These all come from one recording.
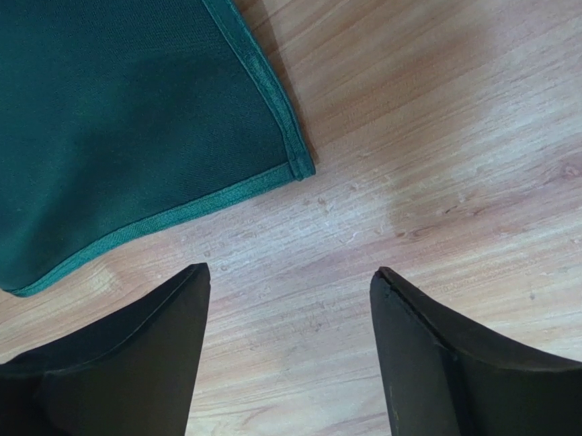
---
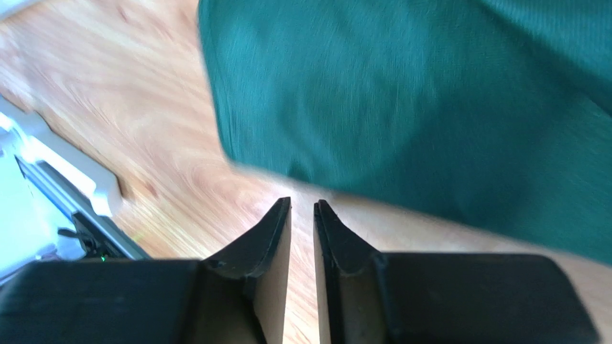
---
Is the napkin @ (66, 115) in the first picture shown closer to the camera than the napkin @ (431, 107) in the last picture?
no
